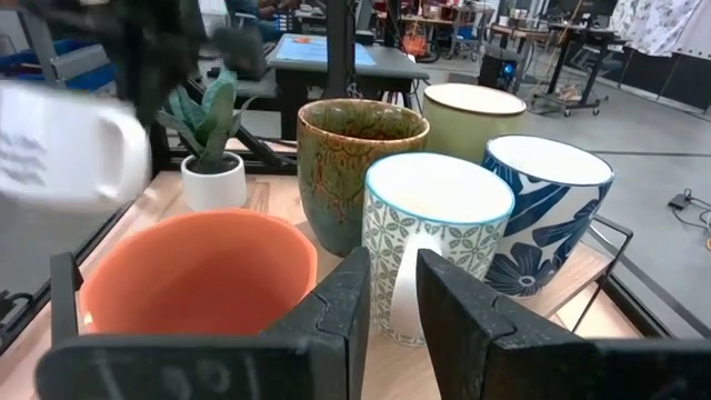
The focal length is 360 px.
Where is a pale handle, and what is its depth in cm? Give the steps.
Location: (129, 161)
Opposite edges: (123, 201), (125, 114)
Span in the image = √((125 - 123)² + (201 - 114)²) = 87 px
True span ≈ 7.3 cm
Distance = focal length · true span / span in the image = 360 · 7.3 / 87 = 30.2 cm
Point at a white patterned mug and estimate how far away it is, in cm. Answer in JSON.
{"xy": [559, 178], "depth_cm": 24.0}
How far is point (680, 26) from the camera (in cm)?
490.2
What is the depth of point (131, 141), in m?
0.296
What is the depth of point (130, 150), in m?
0.295
